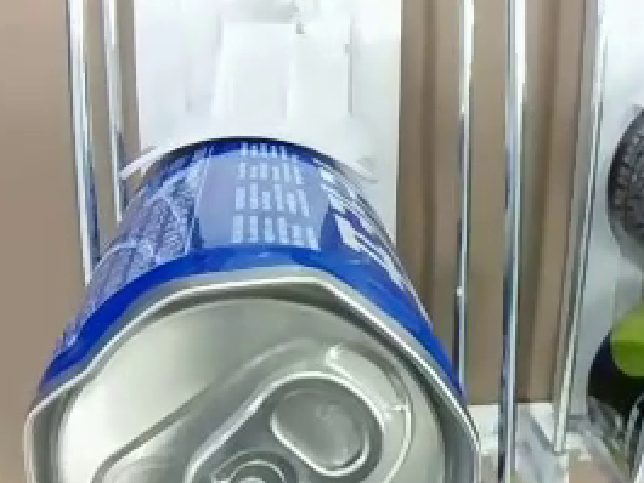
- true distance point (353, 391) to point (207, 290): 1.9 centimeters
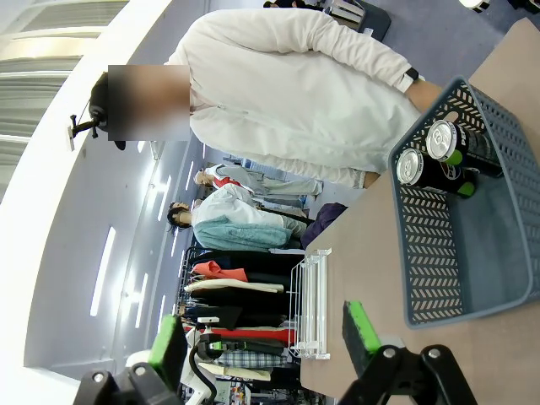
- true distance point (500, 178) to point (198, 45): 66.4 centimeters
